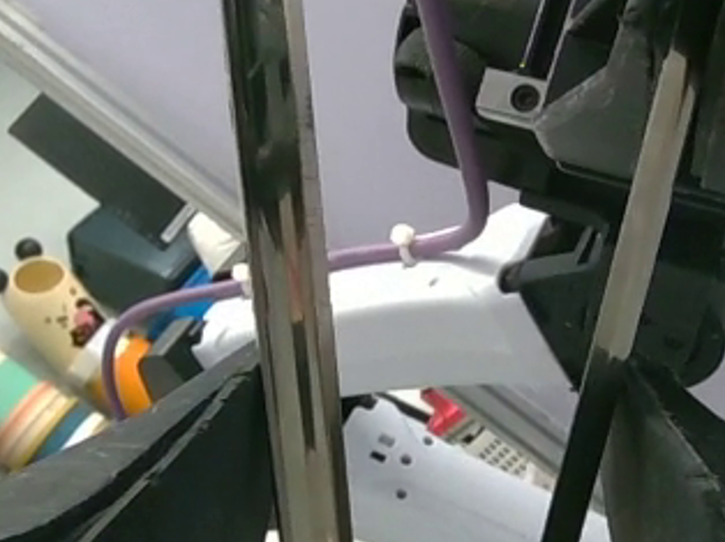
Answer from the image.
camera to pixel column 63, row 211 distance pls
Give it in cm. 295.1
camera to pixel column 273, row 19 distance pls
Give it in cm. 10.6
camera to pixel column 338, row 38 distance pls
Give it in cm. 67.7
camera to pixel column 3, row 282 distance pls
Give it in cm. 267.0
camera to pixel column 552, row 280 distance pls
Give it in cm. 29.9
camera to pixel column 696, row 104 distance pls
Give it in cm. 10.9
